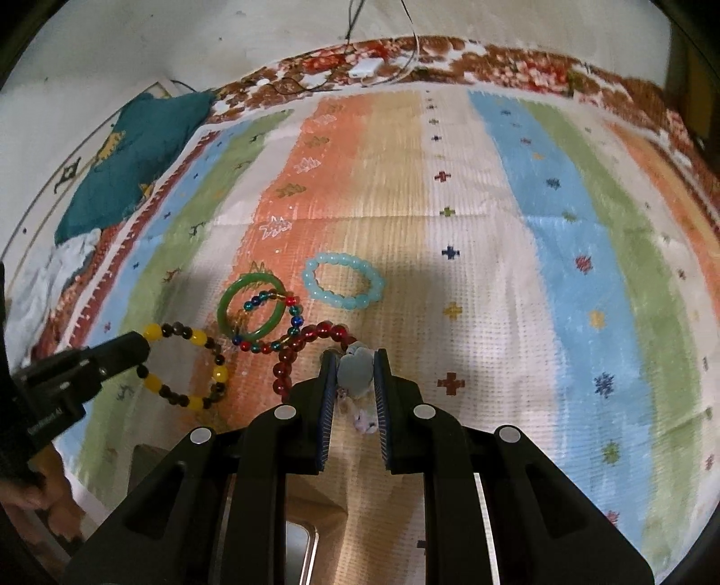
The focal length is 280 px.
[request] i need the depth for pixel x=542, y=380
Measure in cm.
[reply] 16.2
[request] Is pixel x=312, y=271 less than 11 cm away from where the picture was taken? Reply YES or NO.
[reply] NO
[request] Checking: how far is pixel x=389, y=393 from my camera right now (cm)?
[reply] 8.8
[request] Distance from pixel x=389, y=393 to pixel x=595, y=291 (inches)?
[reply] 9.1
